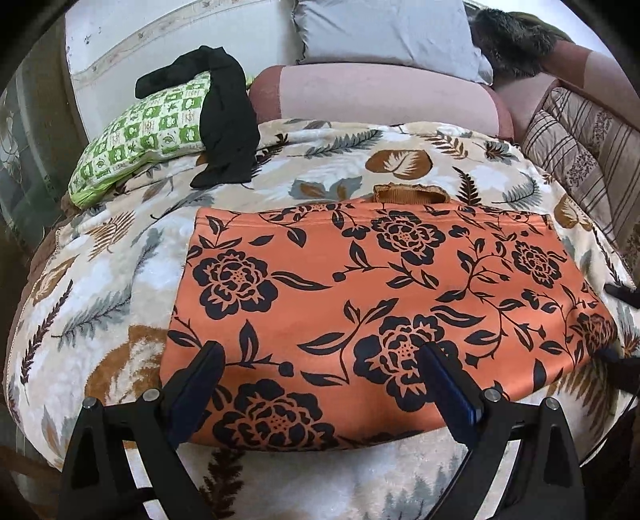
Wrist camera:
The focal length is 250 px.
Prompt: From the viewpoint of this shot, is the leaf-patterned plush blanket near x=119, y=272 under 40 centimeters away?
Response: Yes.

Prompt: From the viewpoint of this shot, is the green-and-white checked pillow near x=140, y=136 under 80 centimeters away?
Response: Yes.

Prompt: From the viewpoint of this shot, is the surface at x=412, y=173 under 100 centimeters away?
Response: Yes.

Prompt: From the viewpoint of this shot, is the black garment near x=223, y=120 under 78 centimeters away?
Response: Yes.

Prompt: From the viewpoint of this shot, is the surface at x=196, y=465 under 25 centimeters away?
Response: Yes.

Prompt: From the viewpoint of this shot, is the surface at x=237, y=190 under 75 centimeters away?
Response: Yes.

